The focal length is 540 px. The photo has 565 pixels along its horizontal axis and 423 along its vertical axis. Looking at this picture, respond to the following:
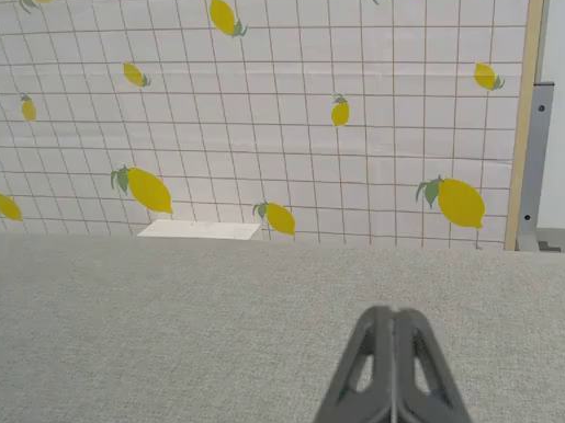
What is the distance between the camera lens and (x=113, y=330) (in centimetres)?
37.3

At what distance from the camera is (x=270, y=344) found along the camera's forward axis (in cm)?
33.5

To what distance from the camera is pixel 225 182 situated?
3.460 feet

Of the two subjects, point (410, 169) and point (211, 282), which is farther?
point (410, 169)

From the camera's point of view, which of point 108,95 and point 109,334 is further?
point 108,95

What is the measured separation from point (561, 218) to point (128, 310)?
35.95 inches

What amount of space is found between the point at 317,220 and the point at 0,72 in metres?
0.638

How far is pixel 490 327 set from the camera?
0.327 meters

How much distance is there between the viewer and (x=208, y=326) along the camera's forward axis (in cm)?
36.3

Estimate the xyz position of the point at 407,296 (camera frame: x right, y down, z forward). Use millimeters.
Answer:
(89, 60, 373)

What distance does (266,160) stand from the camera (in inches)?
39.75

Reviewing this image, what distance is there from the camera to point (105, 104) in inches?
41.97

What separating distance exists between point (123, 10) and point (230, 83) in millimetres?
206

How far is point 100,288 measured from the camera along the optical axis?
43.2 centimetres

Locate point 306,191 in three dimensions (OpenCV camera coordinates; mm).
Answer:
(48, -35, 1008)

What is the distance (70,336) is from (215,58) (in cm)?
67.8

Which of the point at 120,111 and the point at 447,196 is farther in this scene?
the point at 120,111

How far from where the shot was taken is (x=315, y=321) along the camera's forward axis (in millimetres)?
354

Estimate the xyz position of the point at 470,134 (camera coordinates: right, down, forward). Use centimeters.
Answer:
(30.8, -12.7, 87.0)

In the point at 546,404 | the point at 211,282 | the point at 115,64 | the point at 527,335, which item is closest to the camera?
the point at 546,404

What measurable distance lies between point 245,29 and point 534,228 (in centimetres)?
63.6

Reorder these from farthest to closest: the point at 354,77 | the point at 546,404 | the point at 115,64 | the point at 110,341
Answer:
the point at 115,64 → the point at 354,77 → the point at 110,341 → the point at 546,404

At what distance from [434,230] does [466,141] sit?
172 millimetres
